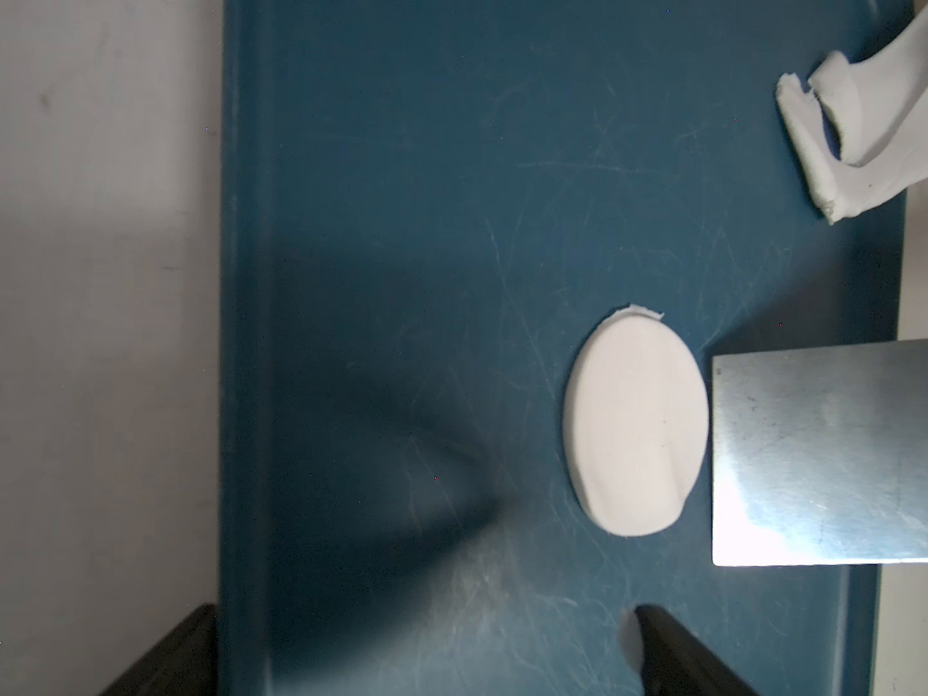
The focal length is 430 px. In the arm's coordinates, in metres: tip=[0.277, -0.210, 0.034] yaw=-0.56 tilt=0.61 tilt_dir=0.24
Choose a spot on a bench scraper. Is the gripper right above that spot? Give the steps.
Bench scraper: pixel (880, 454)
Going straight down, the gripper lands at: (408, 588)
Offset right in the picture ~ 0.148 m
Offset up in the picture ~ 0.024 m
Picture right, in the arm's axes = (cos(yaw), sin(yaw)) = (cos(-0.56), sin(-0.56)) = (0.847, -0.531)
Picture up, in the arm's axes = (-sin(yaw), cos(yaw)) = (0.531, 0.847)
Move = offset right * picture right + offset up * picture up = 0.148 * (0.847, -0.531) + 0.024 * (0.531, 0.847) = (0.138, -0.058) m
New position = tip + move = (0.277, -0.210) + (0.138, -0.058) = (0.415, -0.268) m
Length of the move = sqrt(0.138**2 + (-0.058)**2) = 0.150 m
Lined up (within 0.02 m)? 0.150 >= 0.02, so no
